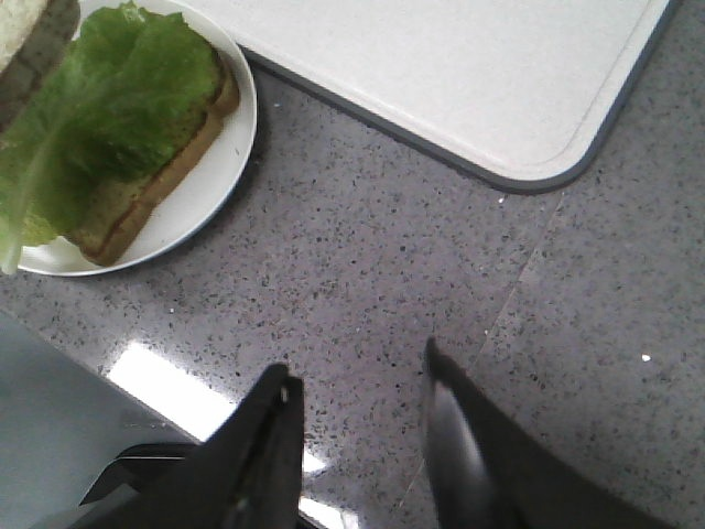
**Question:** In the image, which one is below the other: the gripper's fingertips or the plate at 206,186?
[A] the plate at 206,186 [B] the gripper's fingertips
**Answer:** [B]

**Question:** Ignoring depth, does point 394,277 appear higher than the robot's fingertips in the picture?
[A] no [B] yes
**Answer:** [B]

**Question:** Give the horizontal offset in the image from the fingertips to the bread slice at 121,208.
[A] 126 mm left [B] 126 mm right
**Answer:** [A]

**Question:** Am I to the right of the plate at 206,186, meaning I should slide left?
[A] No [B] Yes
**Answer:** [B]

